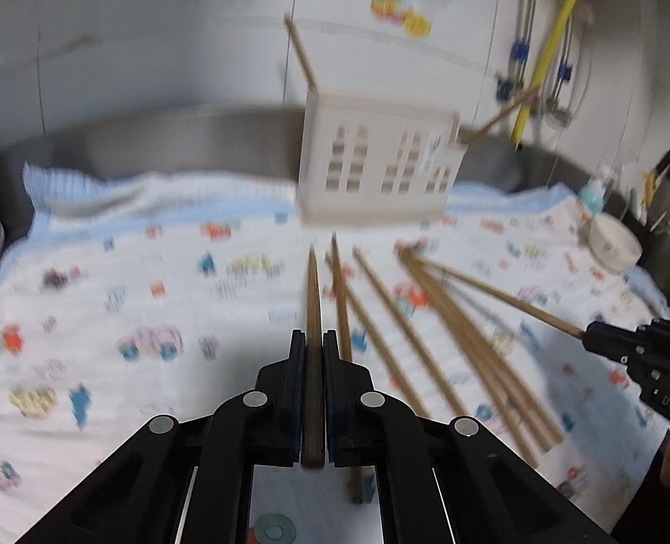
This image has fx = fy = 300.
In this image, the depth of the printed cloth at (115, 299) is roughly 0.21 m.
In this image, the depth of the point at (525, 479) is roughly 0.05 m.
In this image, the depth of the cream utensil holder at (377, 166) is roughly 0.30 m.
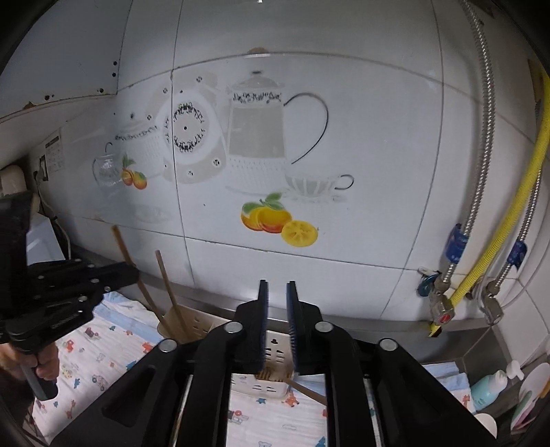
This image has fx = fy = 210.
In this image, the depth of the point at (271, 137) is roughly 0.22 m.
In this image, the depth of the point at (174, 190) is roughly 0.28 m.
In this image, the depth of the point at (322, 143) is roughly 0.21 m.
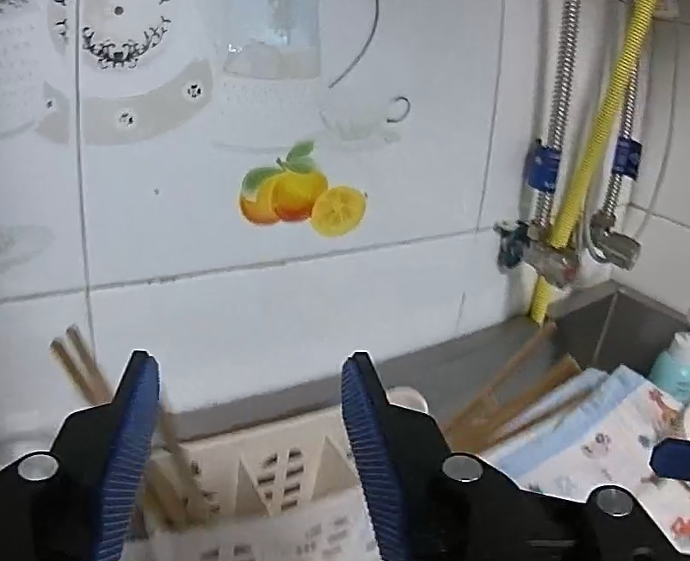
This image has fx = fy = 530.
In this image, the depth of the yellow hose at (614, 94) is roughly 0.43 m.
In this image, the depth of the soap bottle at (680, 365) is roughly 0.54 m.
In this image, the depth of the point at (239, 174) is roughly 0.32 m.
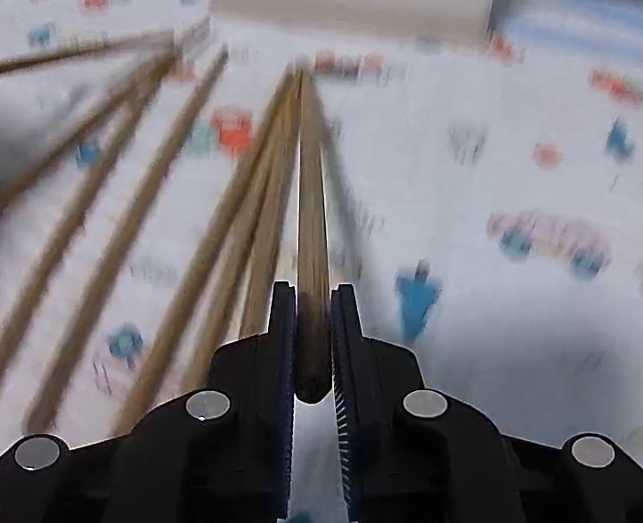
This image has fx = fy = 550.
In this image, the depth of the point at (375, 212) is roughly 0.23 m.
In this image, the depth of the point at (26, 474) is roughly 0.06 m.
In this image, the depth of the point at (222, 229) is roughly 0.23 m.
